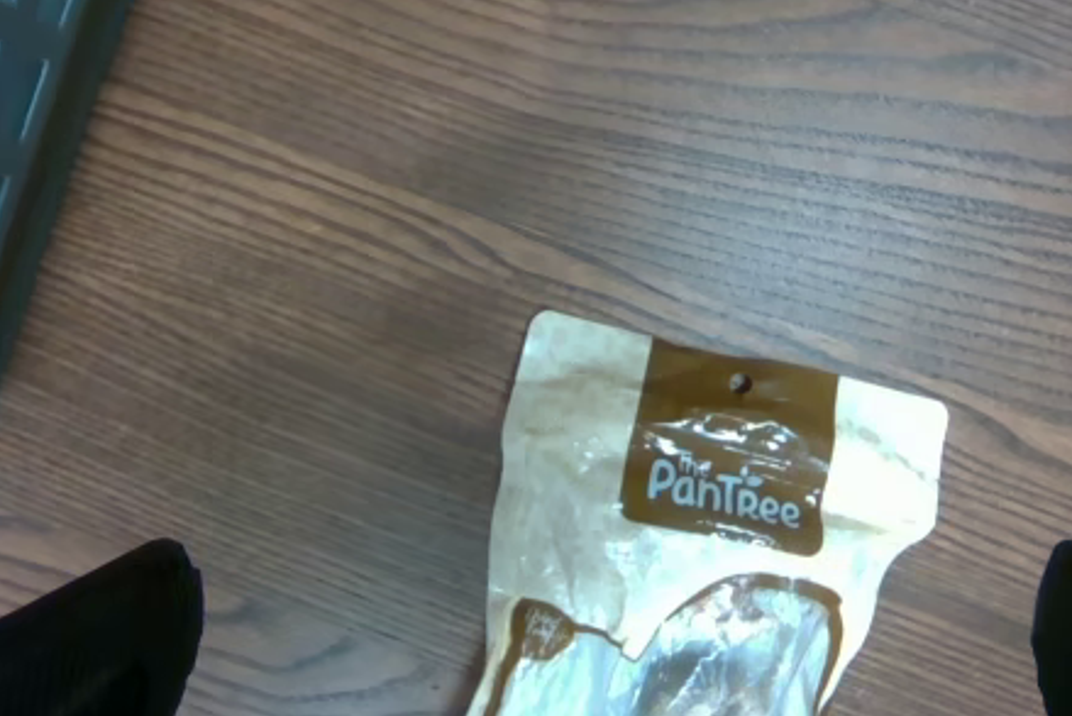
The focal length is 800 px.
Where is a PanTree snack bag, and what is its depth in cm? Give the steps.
Location: (719, 480)
Endpoints: (494, 526), (881, 582)
Apparent span = √((881 - 494)² + (582 - 526)²) = 391 px
Physical span ≈ 14.0 cm
Depth = focal length × physical span / apparent span = 800 × 14.0 / 391 = 28.6 cm
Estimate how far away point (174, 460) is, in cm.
29.0
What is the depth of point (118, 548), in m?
0.291
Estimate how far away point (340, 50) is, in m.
0.285
